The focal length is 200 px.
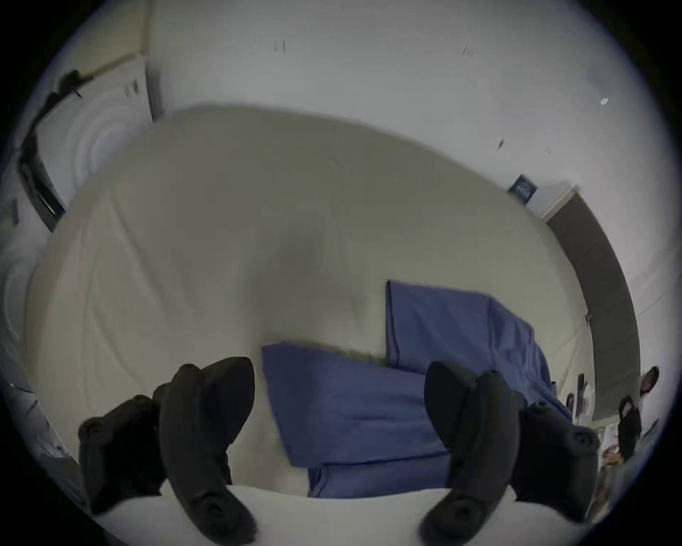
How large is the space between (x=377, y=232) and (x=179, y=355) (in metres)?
0.287

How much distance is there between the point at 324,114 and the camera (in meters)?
0.439

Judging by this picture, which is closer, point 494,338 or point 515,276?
point 494,338

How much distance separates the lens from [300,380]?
172mm

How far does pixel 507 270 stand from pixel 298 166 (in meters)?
0.459

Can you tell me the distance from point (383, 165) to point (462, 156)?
18.38 inches

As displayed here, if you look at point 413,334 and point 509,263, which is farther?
point 509,263

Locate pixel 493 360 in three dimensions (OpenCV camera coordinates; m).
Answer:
(0.238, 0.135, 0.237)

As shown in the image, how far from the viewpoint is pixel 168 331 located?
0.512 ft

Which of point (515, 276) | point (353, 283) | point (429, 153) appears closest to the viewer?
point (353, 283)

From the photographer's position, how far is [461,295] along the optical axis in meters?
0.269

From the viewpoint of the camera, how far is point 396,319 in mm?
226

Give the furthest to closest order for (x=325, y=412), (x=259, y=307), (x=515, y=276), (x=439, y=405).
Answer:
(x=515, y=276) > (x=259, y=307) > (x=325, y=412) > (x=439, y=405)

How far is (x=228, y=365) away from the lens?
73 millimetres

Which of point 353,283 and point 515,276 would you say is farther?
point 515,276

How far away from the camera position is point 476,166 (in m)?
0.576

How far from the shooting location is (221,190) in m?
0.245

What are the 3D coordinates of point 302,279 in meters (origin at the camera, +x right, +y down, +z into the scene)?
(-0.043, 0.006, 0.219)

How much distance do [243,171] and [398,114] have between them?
1.657 ft

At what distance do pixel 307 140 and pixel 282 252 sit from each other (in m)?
0.275

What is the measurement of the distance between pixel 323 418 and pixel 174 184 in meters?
0.382

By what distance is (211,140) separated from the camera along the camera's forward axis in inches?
11.52

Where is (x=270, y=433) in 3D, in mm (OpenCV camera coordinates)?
(-68, 153, 146)
